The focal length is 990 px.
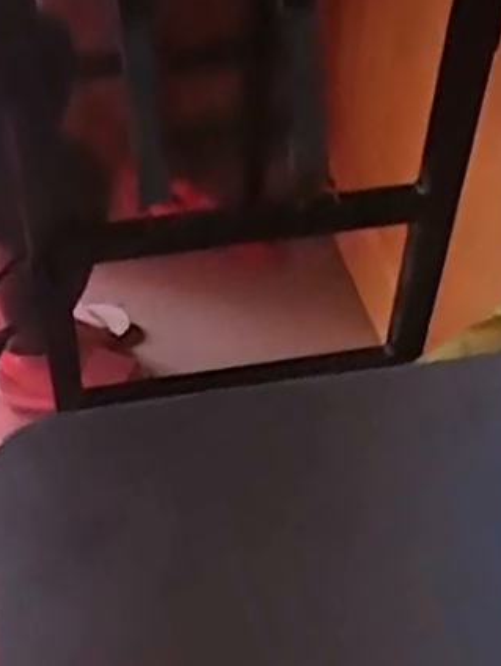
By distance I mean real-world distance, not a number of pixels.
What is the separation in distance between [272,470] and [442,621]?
14.7cm

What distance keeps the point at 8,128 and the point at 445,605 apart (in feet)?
2.652

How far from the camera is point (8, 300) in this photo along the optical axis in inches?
40.51

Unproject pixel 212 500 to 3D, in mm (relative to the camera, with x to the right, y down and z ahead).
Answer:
(-17, 75, 441)

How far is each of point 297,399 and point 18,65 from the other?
0.731 m

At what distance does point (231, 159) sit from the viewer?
3.803 ft

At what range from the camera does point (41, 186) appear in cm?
124.2

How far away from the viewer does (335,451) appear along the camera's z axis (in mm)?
454

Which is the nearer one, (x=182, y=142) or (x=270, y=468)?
(x=270, y=468)

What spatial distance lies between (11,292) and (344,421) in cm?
64.8

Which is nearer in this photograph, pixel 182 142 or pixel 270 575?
pixel 270 575

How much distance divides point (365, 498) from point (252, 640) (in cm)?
9.3

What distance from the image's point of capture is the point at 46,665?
0.439m

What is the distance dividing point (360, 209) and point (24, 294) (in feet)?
1.151

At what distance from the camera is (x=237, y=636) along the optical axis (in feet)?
1.590

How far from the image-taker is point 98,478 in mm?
400

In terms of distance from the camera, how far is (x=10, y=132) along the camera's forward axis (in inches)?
45.01

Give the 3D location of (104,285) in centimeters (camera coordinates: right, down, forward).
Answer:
(-23.6, -7.5, 161.8)

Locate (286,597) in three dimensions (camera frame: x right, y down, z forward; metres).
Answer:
(0.019, 0.133, 0.489)

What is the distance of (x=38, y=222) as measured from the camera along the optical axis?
1294mm
